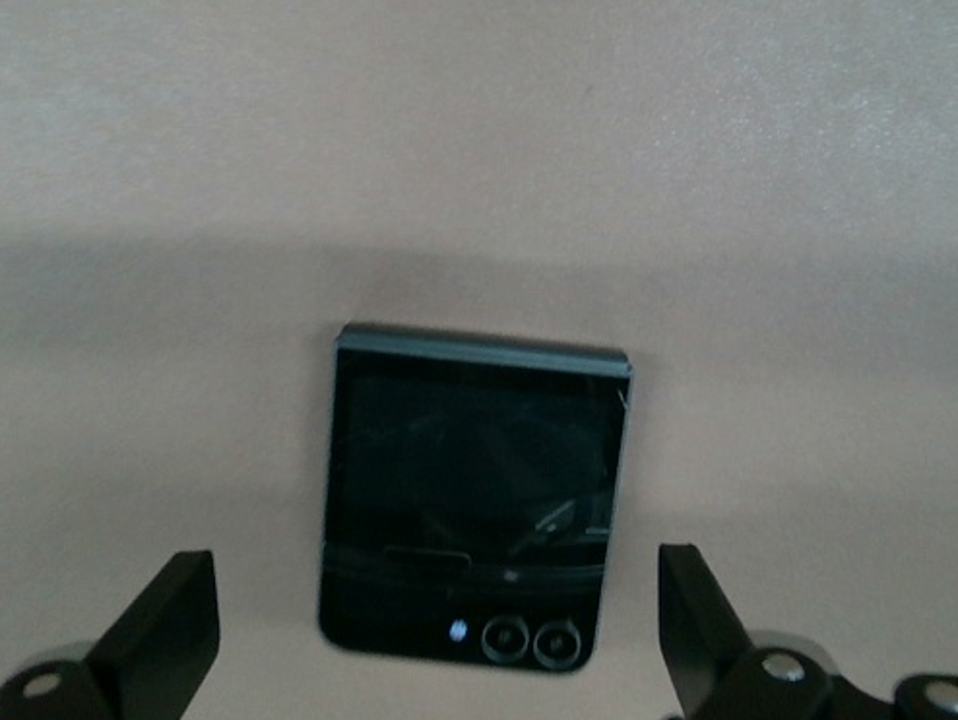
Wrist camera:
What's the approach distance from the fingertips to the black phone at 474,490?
2.6 cm

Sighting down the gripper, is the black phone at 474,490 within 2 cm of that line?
Yes

